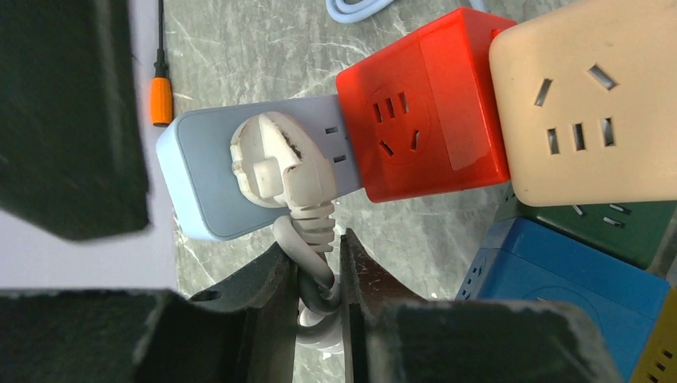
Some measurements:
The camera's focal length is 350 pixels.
1. Suppose the light blue socket block at (217, 215) was accidentally set down in the red cube socket at (417, 99)'s spot. To return it, should it go left or right in this view?
Left.
2. Would a person facing the camera see the light blue socket block at (217, 215) to the right of the red cube socket at (417, 99)?
Yes.
